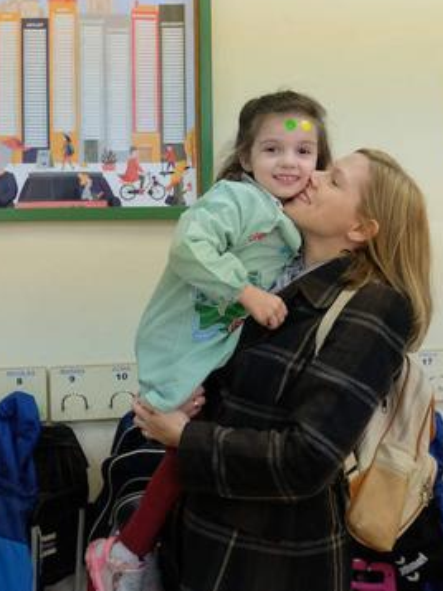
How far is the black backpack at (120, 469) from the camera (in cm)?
170.6
